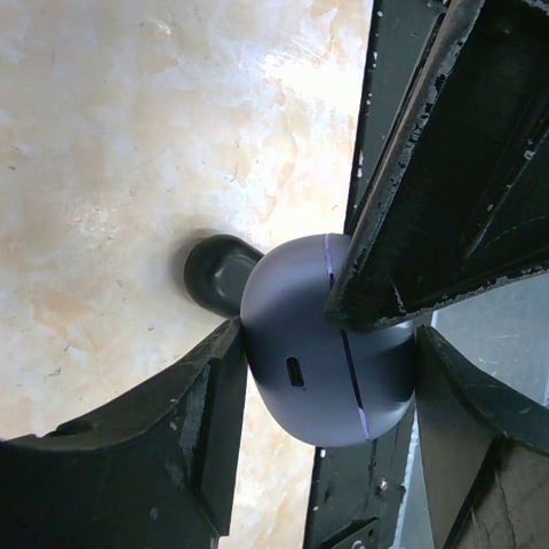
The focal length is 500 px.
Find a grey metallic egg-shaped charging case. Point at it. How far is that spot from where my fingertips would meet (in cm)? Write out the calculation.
Where the fingertips would meet: at (329, 339), depth ≈ 14.9 cm
Grey metallic egg-shaped charging case: at (333, 374), depth ≈ 13.0 cm
Forward = object depth - fingertip depth = 13.0 - 14.9 = -1.9 cm
Right of the fingertips ≈ 0.1 cm
Down from the fingertips ≈ 0.7 cm
Total distance = sqrt(forward^2 + right^2 + down^2) = sqrt((-1.9)^2 + 0.1^2 + 0.7^2) = 2.0 cm
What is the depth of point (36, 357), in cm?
20.6
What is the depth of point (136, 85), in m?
0.21
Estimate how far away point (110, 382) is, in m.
0.23
